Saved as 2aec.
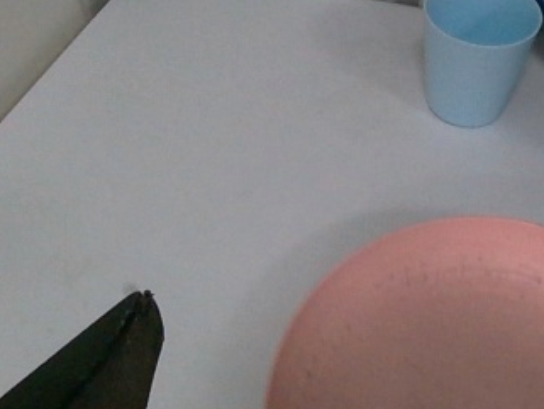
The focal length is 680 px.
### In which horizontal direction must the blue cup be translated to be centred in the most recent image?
left

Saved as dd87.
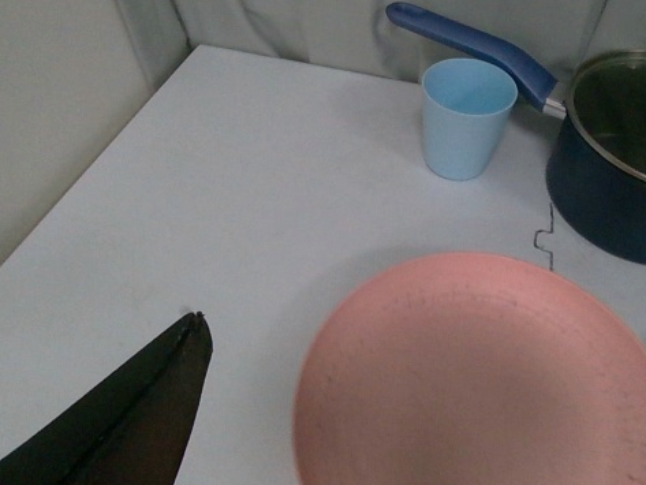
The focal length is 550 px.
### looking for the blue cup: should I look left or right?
right

